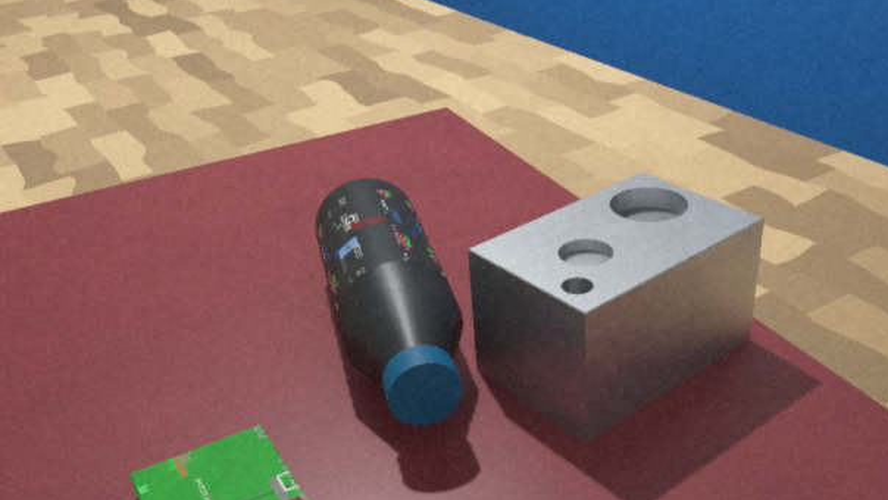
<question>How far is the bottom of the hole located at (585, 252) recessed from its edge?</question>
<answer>0.005 m</answer>
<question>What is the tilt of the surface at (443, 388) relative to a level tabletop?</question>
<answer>90 degrees</answer>
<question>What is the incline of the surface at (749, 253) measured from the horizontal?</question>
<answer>90 degrees</answer>
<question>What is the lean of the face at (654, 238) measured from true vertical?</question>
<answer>90 degrees</answer>
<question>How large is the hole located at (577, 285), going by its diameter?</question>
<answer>0.013 m</answer>
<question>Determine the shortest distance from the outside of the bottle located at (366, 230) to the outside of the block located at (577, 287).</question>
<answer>0.004 m</answer>
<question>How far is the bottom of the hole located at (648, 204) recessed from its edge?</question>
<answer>0.010 m</answer>
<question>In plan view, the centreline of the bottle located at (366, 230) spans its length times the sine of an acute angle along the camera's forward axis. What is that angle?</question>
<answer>77 degrees</answer>
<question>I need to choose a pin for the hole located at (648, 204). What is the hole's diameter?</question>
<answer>0.035 m</answer>
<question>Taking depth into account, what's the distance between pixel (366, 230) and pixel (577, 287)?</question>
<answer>0.113 m</answer>
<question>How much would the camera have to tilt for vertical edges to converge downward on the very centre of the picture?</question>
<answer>61 degrees</answer>
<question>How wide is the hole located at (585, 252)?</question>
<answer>0.023 m</answer>
